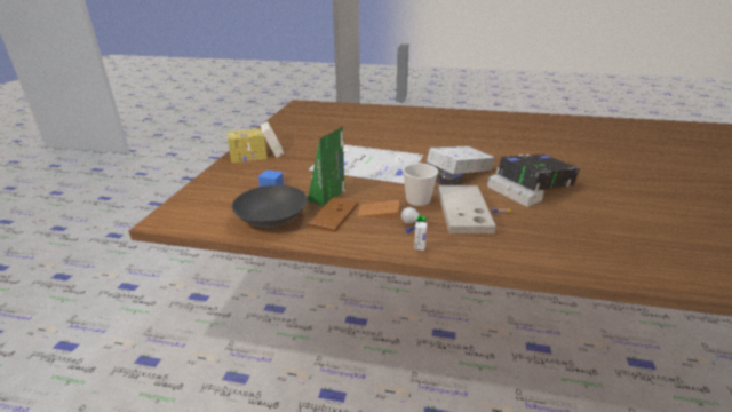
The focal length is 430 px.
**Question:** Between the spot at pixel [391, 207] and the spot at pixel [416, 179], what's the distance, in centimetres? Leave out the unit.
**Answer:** 9

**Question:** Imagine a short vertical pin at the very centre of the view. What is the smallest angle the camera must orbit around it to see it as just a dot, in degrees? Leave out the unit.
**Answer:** 60

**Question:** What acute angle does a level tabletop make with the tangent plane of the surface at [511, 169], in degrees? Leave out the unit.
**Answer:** 78

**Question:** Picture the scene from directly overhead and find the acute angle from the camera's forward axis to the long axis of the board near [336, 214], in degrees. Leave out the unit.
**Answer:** 22

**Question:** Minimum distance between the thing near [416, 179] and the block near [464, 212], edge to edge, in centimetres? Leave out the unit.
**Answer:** 2

